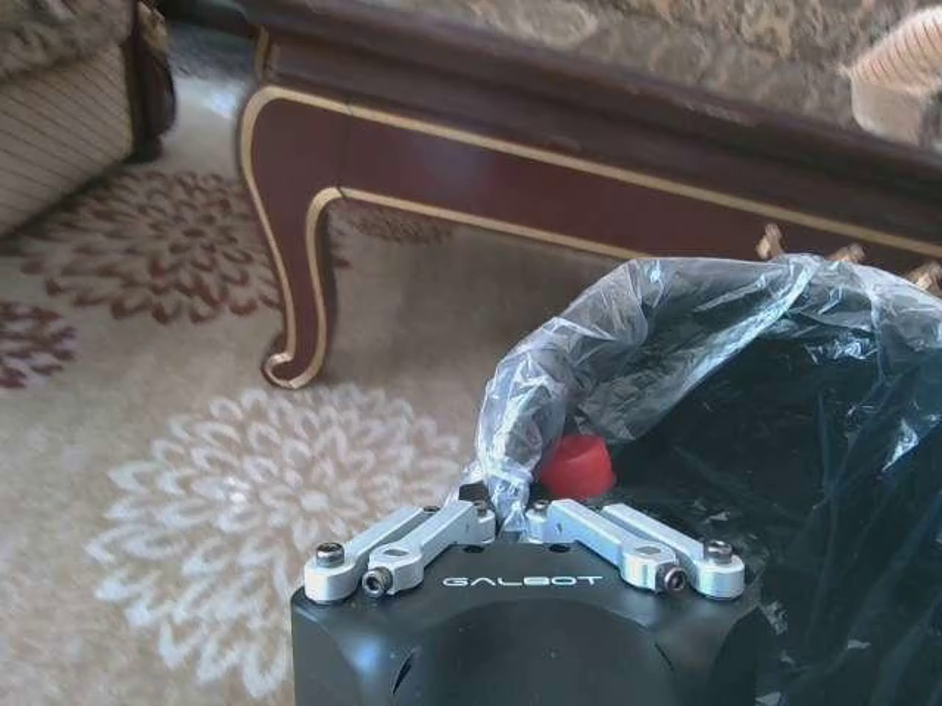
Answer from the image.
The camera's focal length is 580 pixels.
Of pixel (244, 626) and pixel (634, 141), pixel (634, 141) is higher.
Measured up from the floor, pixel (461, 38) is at 50.0cm.
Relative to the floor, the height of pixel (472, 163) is 37.9cm.
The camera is 58.9cm above the floor.
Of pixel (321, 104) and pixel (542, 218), pixel (542, 218) is lower.
